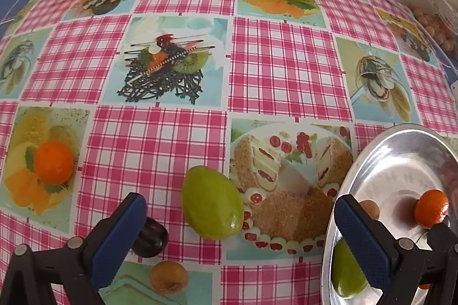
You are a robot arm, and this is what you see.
If the photo were rotated 180 degrees, which side of the mandarin @ 53,161 would the green mango be on, right or left? -> left
Reading the picture like a line of English text, which of the mandarin @ 53,161 or the green mango would you reach last? -> the green mango
